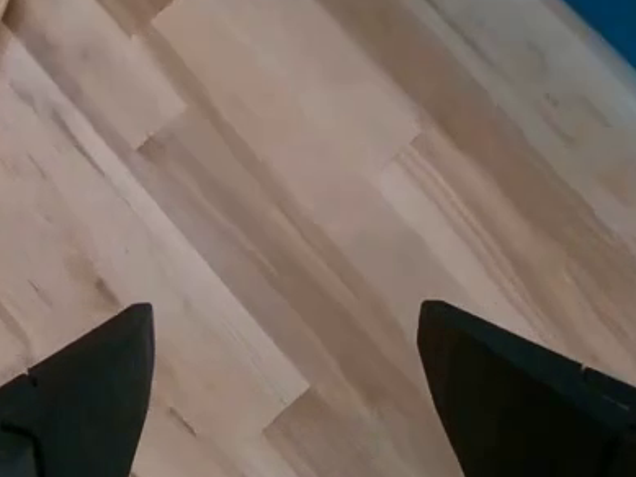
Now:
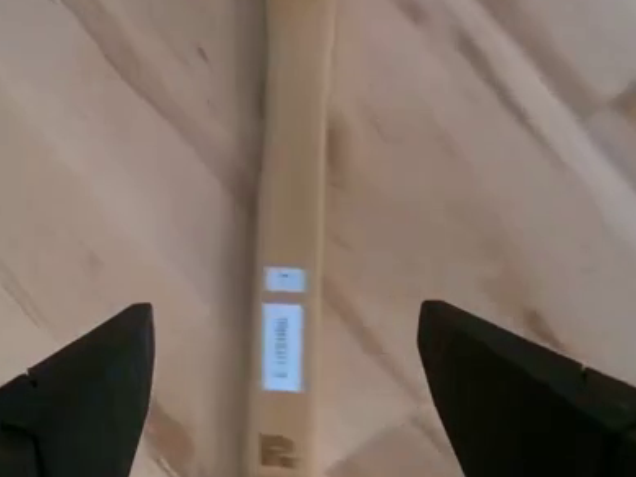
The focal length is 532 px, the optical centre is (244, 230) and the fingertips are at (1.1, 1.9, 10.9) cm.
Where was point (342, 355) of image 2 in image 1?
out of view
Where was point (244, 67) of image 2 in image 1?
out of view
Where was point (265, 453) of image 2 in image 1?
out of view
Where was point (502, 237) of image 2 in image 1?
[78, 231]
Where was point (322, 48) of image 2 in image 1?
out of view
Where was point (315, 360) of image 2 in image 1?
out of view
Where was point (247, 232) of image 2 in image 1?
out of view
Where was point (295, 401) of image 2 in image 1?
out of view
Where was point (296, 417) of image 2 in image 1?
out of view
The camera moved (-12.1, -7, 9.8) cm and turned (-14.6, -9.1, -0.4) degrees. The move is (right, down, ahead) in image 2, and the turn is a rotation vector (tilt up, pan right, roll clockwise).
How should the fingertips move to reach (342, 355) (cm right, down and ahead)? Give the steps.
Match in image 1: out of view, so can't triangulate
Depth ≈ 17.7 cm
Right of the camera = (x - centre x) · depth / focal length = (342 - 244) · 17.7 / 532 = 3.3 cm
Down from the camera = (y - centre y) · depth / focal length = (355 - 230) · 17.7 / 532 = 4.2 cm
Offset = (right, down, depth) - fingertips = (3.3, 4.2, 17.7) - (1.1, 1.9, 10.9) = (2.2, 2.3, 6.8) cm
Would closing now pinch that exact spot? no
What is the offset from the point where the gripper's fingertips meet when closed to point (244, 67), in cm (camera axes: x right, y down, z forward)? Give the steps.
Match in image 1: out of view, so can't triangulate
Depth ≈ 17.0 cm
Right of the camera = (x - centre x) · depth / focal length = (244 - 244) · 17.0 / 532 = 0.0 cm
Down from the camera = (y - centre y) · depth / focal length = (67 - 230) · 17.0 / 532 = -5.2 cm
Offset = (right, down, depth) - fingertips = (0.0, -5.2, 17.0) - (1.1, 1.9, 10.9) = (-1.1, -7.1, 6.1) cm
Would closing now pinch that exact spot? no
